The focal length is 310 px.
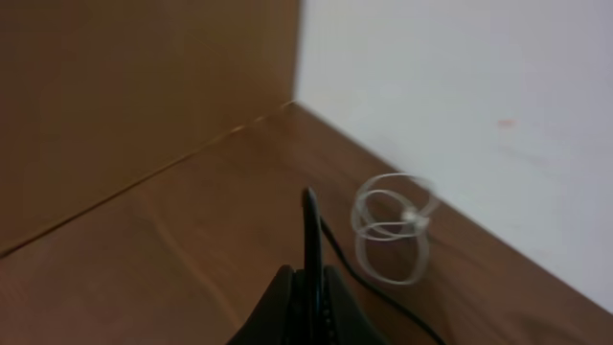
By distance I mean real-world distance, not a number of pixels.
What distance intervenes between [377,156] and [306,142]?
13.1 centimetres

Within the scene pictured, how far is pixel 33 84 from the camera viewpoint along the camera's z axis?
0.977 ft

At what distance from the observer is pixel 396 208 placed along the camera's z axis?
1.633ft

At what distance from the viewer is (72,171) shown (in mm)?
380

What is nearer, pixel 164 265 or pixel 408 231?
pixel 164 265

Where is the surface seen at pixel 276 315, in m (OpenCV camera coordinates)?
(-0.007, 0.030, 0.065)

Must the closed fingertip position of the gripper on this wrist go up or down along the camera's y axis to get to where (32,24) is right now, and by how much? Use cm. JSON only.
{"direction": "up", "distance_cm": 16.5}

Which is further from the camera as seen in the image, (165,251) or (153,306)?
(165,251)

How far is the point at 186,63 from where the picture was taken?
1.355 feet

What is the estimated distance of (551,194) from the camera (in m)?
0.382

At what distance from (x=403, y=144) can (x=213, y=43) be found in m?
0.324

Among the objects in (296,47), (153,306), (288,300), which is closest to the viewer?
(288,300)

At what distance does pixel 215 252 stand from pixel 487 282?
37.4 cm

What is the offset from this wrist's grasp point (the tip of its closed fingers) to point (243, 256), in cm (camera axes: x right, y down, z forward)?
(-8.5, 7.7, 32.0)

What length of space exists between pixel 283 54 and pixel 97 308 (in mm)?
456

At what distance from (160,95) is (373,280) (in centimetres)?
37.5

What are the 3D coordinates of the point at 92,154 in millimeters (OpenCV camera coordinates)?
(-272, -23, 388)

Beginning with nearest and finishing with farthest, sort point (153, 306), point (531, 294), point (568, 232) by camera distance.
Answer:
point (153, 306) → point (568, 232) → point (531, 294)

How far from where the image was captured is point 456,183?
1.544 feet

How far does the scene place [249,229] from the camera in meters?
0.442

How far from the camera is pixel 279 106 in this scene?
2.071 ft

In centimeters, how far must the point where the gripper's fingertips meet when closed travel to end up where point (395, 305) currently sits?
34.3

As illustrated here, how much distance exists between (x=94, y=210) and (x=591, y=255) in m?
0.655

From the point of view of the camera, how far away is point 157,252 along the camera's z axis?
403 mm

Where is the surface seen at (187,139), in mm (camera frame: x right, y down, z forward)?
(-194, -54, 495)

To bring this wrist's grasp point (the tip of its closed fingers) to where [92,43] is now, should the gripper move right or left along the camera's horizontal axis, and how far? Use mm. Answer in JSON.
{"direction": "left", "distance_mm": 221}
